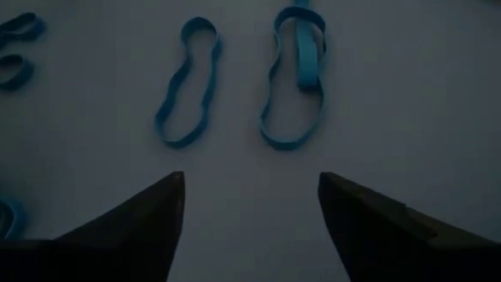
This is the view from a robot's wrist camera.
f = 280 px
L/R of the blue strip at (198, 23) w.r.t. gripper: Left
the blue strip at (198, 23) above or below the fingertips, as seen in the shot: Above
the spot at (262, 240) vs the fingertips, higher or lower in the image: Lower
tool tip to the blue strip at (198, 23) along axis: 10 inches
